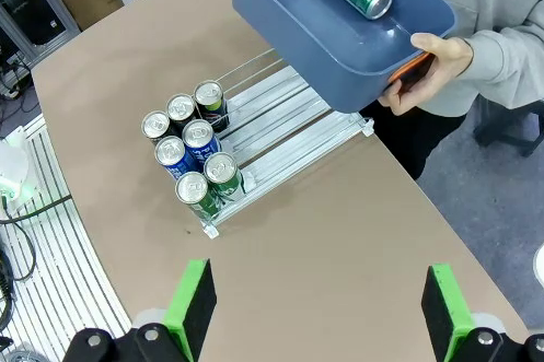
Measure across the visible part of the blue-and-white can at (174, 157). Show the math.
Physical size ≈ 4.6 cm
Edge pixels: (163, 165), (186, 149)
Apparent size = sqrt((186 - 163)^2 + (165 - 149)^2) = 28 px
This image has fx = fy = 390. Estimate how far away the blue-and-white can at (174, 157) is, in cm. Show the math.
Depth = focal length * physical size / apparent size = 390 * 4.6 / 28 = 64.1 cm
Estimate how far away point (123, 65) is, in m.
0.839
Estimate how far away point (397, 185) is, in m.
0.746
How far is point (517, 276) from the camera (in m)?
1.566
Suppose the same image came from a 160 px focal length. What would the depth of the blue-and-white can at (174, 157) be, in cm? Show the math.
Depth = focal length * physical size / apparent size = 160 * 4.6 / 28 = 26.3 cm
